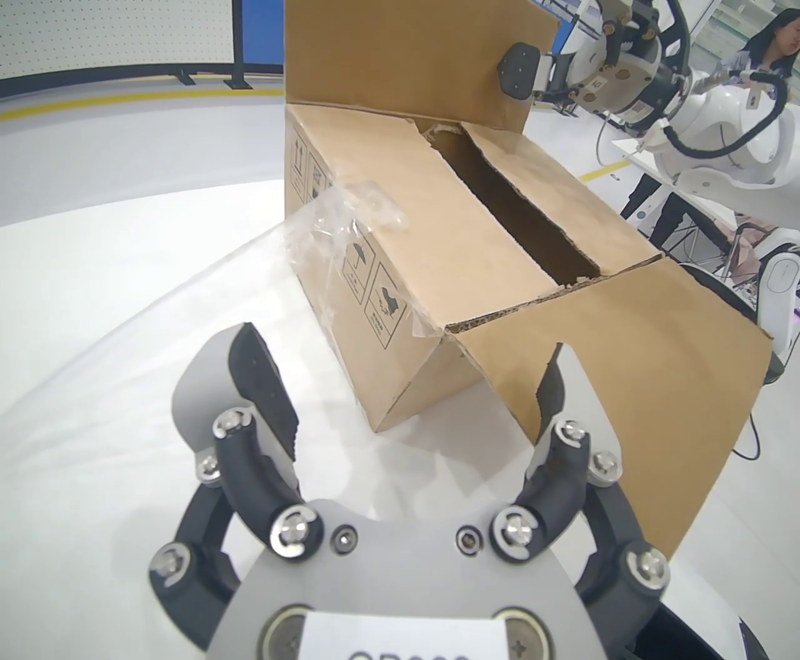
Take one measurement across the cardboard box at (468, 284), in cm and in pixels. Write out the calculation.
Physical span ~ 30.4 cm
Endpoints: (344, 367), (597, 199)
Apparent span = sqrt((597 - 344)**2 + (367 - 199)**2) = 304 px
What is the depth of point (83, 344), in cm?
23.1
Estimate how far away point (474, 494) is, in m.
0.265
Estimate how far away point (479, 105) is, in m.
0.311
